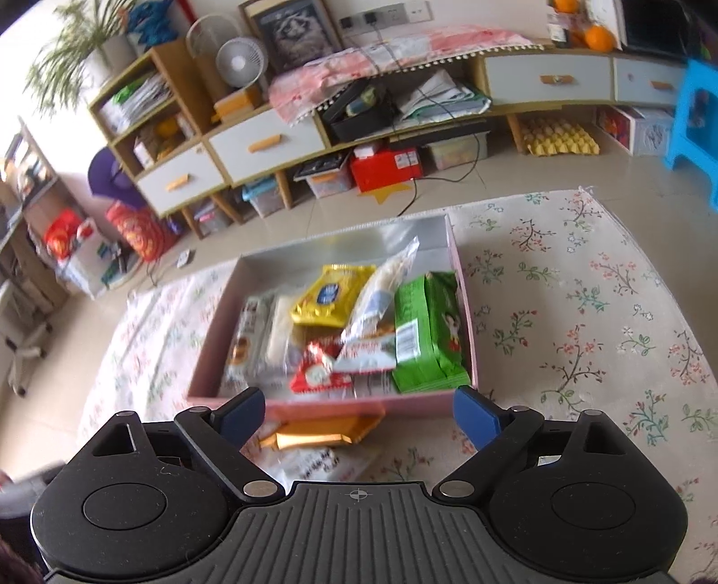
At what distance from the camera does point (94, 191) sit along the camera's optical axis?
3.324ft

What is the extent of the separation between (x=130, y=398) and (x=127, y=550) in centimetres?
44.3

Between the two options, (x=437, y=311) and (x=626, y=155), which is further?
(x=626, y=155)

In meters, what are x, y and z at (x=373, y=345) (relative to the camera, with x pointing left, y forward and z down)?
(-0.010, 0.267, 0.028)

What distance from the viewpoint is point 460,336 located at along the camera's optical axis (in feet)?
0.83

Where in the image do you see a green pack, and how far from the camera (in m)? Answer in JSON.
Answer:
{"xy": [426, 334], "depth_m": 0.240}

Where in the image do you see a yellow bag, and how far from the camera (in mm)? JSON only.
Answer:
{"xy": [330, 294], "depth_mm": 323}

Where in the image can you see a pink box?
(469, 314)

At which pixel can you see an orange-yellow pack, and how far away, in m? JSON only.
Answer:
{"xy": [323, 433], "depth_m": 0.226}

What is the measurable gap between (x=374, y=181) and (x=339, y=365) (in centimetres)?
95.4

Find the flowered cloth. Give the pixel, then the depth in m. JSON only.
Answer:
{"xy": [583, 314], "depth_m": 0.256}

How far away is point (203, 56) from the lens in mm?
816

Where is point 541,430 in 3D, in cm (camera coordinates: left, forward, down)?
(-5.0, 7.8, 3.3)

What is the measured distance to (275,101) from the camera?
870mm

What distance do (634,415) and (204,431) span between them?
27.9 centimetres

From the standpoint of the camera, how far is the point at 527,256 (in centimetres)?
31.9

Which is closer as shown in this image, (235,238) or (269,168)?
(269,168)

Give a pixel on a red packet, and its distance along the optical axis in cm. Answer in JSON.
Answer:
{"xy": [316, 368], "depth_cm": 26.9}

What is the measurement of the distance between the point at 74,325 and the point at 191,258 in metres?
1.02

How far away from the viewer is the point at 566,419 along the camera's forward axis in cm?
20.9

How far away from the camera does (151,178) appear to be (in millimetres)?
1043

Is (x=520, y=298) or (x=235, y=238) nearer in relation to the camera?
(x=520, y=298)

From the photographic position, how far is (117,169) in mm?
1036
